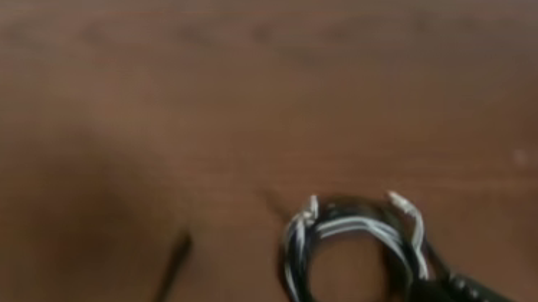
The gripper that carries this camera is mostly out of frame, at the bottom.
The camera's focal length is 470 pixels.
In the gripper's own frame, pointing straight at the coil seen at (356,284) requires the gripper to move down.
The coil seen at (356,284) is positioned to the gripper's right.
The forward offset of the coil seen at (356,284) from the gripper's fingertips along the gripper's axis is 0.230 m.
